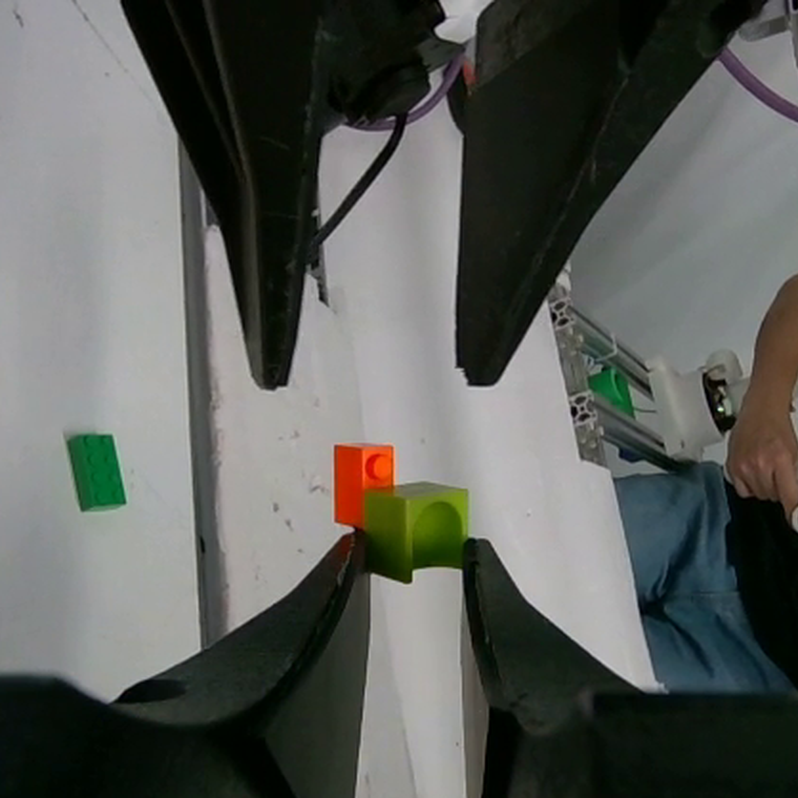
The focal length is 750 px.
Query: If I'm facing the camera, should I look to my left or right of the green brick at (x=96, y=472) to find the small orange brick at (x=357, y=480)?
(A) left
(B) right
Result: (A)
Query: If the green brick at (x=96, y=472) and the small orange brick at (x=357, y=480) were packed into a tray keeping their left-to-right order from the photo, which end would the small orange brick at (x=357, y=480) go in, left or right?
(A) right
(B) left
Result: (A)
